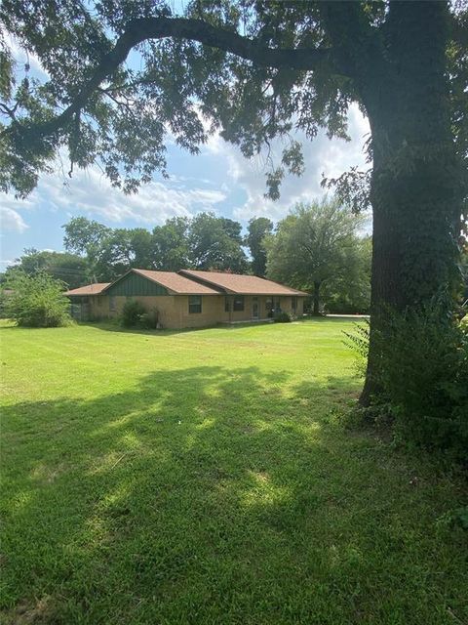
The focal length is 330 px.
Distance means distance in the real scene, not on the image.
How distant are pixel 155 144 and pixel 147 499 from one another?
7662 mm

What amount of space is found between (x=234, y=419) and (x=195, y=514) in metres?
2.13

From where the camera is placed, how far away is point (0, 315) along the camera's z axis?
29.2m

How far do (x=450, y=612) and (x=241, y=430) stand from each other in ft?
9.00

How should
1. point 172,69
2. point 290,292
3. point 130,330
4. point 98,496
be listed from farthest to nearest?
point 290,292, point 130,330, point 172,69, point 98,496

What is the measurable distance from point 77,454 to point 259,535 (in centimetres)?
233

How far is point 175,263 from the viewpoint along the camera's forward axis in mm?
49656

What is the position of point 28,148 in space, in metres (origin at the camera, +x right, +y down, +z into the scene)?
(-3.85, -3.06, 6.10)

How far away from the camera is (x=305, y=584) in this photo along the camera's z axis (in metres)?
1.93

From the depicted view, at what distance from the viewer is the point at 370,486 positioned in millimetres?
2932

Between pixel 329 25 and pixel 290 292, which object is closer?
pixel 329 25

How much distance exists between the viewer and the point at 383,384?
3496 millimetres

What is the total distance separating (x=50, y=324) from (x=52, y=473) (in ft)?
66.8

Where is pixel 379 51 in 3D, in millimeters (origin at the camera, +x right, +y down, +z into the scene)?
(1841, -3294, 4109)

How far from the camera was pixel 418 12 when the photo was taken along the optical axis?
407 centimetres

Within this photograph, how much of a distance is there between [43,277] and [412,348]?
25.2m

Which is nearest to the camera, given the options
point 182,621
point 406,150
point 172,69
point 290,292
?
point 182,621

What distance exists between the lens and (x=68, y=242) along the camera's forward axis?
210 feet

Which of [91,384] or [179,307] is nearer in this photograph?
[91,384]

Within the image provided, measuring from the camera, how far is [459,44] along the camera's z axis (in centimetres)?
567

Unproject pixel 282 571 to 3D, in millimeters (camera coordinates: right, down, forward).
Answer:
(300, 1608, 2021)

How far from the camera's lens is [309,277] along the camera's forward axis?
31188 millimetres

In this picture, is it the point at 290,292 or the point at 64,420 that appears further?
the point at 290,292
